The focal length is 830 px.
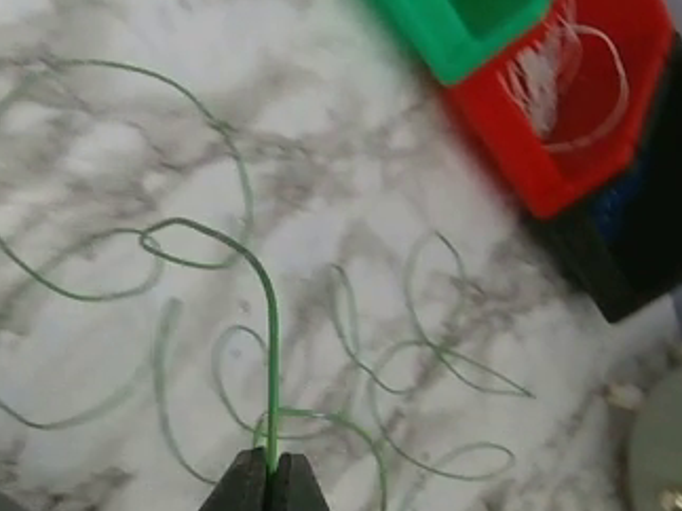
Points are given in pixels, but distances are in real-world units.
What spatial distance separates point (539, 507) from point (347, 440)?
20.8 centimetres

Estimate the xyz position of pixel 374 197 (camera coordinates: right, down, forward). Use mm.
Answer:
(20, -34, 508)

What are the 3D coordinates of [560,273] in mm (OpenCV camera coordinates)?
(169, 15, 648)

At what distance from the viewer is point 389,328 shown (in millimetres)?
504

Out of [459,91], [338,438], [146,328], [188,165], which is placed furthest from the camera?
[459,91]

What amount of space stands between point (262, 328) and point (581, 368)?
1.062ft

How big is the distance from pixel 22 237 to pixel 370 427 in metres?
0.23

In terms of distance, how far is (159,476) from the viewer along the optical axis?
1.246ft

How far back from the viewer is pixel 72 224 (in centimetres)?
36.7

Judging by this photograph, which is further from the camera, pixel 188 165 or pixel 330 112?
pixel 330 112

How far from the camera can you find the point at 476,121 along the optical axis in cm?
54.4

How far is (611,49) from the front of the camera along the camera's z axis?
0.65 meters

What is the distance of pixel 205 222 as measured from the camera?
0.42m

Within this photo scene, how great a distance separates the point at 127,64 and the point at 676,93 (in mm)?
450

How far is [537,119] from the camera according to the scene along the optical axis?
62.6 centimetres

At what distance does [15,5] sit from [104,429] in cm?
18.7

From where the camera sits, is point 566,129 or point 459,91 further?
point 566,129

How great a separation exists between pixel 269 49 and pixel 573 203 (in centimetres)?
24.1

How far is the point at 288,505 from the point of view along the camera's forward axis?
0.11 m

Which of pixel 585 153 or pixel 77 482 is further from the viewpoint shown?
pixel 585 153

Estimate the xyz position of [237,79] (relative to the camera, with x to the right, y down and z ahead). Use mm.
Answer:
(-54, -91, 445)

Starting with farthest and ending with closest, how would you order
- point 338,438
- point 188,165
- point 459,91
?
point 459,91 > point 338,438 > point 188,165

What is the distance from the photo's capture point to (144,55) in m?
0.41
